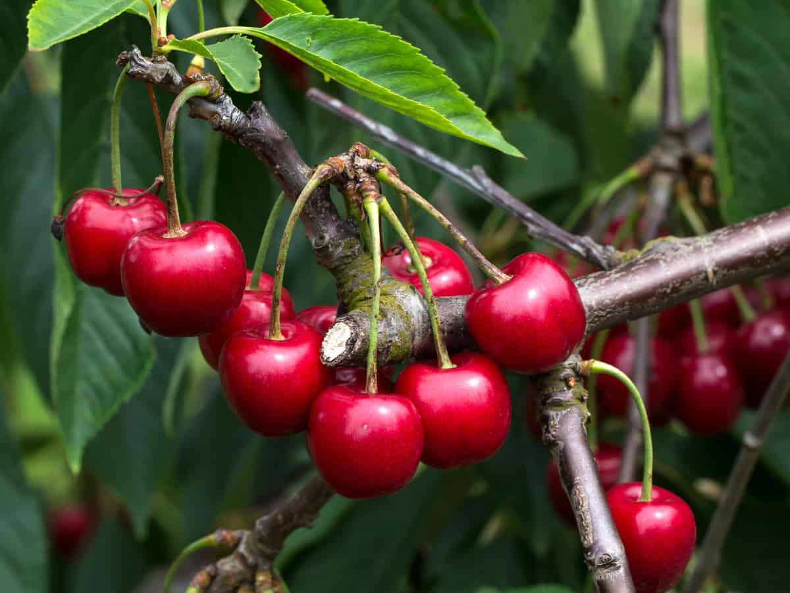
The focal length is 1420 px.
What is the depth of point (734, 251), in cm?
33.0
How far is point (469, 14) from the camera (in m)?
0.404
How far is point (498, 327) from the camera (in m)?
0.290
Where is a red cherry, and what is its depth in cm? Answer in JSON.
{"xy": [526, 316], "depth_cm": 28.8}
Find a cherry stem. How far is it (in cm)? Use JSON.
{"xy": [376, 294], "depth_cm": 28.6}
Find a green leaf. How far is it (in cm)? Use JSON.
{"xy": [384, 72], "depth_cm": 28.3}
